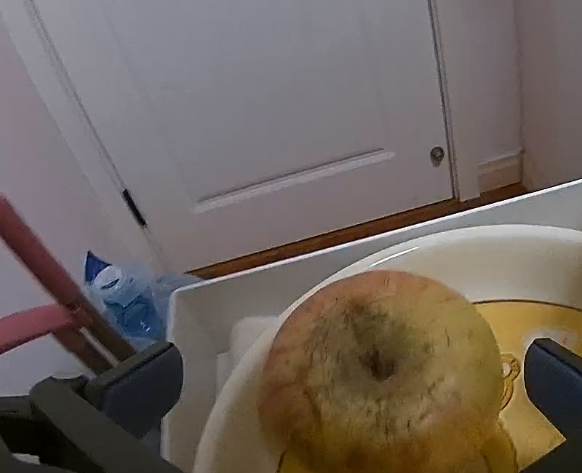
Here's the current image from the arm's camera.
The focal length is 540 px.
What distance is the surface at (542, 426) from the camera at in centimetres? Leave out the unit. 17.0
Which is more close to camera, the surface at (311, 386) or the surface at (312, 122)? surface at (311, 386)
Looking at this photo, would you say the surface at (129, 90) is nearer to the camera than the surface at (215, 204)? Yes
Let me know the depth of the surface at (545, 150). [centimetres] Leave out the unit. 111.9
